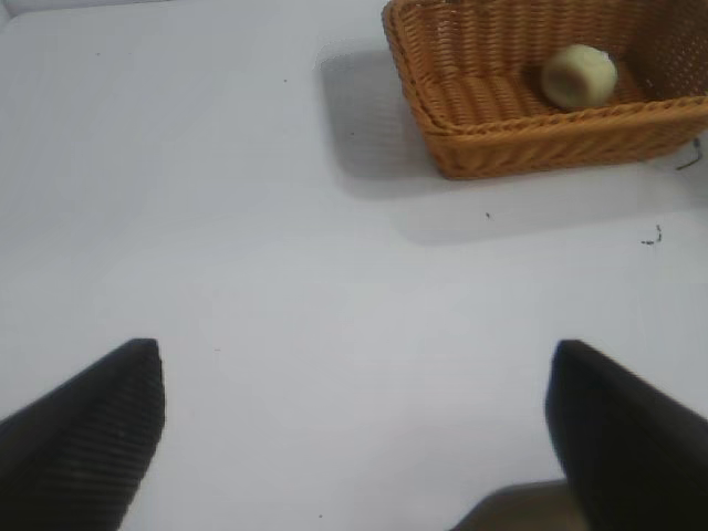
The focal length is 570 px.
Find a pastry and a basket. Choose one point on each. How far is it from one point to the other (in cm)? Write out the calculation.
Pastry: at (578, 75), depth ≈ 46.0 cm
Basket: at (531, 137), depth ≈ 38.0 cm
Difference in the image plane ≈ 8.9 cm
Depth difference = 46.0 - 38.0 = 8.0 cm
Distance = sqrt(difference in the image plane^2 + depth difference^2) = sqrt(8.9^2 + 8.0^2) = 12.0 cm
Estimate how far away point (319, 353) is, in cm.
36.2
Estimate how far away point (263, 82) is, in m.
0.523
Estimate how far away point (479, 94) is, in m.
0.502
